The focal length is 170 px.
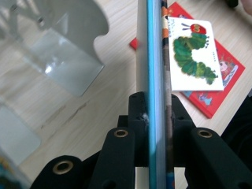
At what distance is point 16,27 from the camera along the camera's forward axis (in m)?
0.291

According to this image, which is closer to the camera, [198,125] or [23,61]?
[23,61]

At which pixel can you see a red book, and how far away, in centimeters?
[225,74], 40.0 centimeters

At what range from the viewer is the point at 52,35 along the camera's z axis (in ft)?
1.175

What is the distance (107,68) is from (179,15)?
0.229 meters

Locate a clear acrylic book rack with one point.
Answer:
(62, 47)

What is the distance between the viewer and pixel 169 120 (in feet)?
0.246

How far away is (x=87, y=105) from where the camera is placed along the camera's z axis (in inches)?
13.32

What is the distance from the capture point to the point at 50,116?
0.323 metres

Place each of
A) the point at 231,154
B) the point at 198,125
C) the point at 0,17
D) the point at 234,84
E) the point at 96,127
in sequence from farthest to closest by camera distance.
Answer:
the point at 234,84, the point at 198,125, the point at 96,127, the point at 0,17, the point at 231,154

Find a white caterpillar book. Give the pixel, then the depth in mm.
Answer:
(193, 55), 378 mm

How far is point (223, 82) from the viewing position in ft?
1.288

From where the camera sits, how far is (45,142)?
312 millimetres

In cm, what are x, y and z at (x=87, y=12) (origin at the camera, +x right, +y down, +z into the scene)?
(-5.1, -11.0, 23.0)

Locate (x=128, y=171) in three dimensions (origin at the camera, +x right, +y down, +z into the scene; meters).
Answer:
(0.001, 0.024, 0.052)

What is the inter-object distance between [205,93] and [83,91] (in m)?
0.266

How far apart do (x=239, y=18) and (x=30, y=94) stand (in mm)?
561

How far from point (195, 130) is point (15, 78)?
35.0 cm

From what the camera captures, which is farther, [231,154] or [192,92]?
[192,92]

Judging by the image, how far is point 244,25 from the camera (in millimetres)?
459
